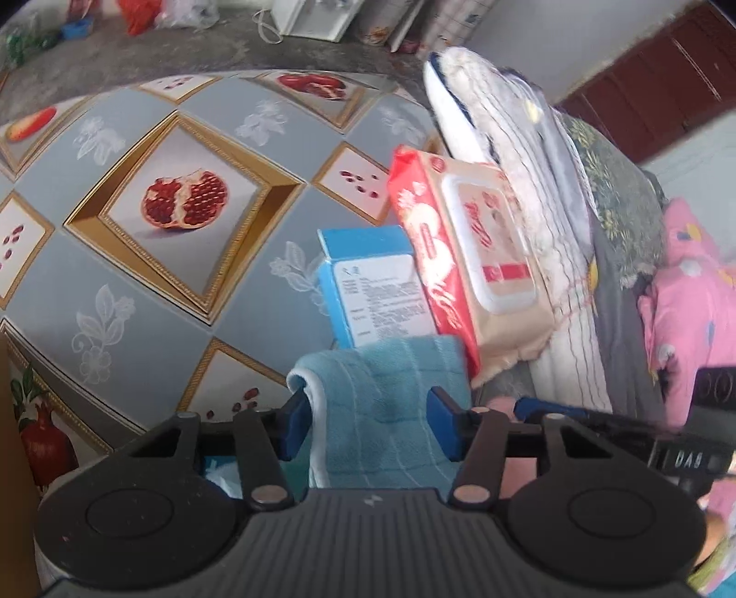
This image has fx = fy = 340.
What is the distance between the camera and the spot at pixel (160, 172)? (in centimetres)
About 19.9 centimetres.
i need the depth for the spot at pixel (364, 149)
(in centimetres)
It's 29.7 centimetres away.
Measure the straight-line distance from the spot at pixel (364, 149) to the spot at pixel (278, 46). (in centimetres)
110.1 centimetres
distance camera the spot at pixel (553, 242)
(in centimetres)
Somewhere near 28.6 centimetres.
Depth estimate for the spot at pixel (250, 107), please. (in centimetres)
Maybe 25.1 centimetres.
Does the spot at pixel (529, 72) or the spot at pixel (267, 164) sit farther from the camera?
I'd go with the spot at pixel (529, 72).
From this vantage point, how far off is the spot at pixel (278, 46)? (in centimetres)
About 94.0 centimetres from the camera.
